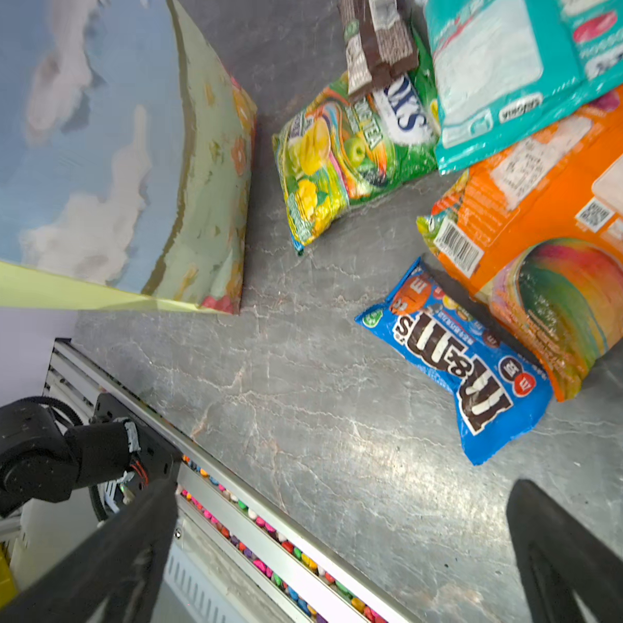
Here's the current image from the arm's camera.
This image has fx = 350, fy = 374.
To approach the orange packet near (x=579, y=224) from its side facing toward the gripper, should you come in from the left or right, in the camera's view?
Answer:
Left.
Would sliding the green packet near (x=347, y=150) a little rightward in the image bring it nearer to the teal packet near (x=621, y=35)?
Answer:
Yes.
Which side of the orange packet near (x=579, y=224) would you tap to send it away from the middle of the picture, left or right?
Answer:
Left.
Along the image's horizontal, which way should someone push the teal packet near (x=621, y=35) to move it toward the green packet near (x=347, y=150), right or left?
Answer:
Left.
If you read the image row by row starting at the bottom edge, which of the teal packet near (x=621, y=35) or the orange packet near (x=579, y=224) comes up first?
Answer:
The orange packet.
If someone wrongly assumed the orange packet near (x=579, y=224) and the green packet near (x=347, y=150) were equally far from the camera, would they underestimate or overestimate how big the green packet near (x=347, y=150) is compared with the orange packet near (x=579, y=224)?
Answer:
Underestimate.
